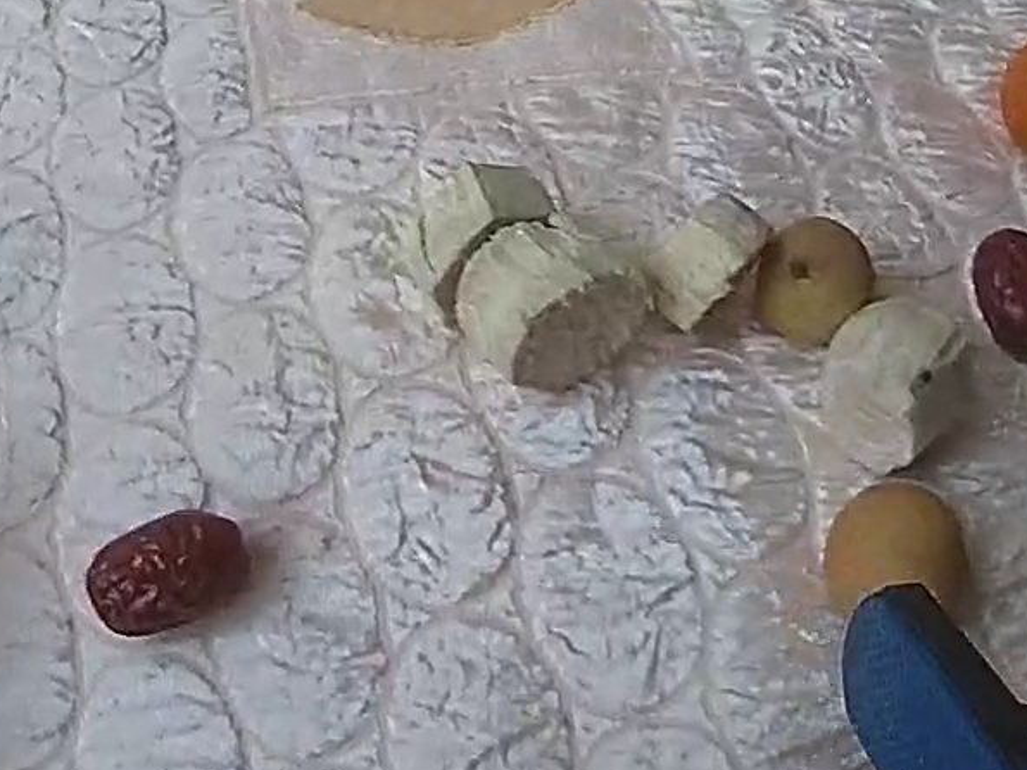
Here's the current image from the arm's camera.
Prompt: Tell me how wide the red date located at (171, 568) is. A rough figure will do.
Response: About 2 cm.

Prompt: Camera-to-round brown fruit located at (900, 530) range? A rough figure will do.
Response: About 16 cm.

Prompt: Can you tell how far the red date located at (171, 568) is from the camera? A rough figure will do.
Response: About 17 cm.

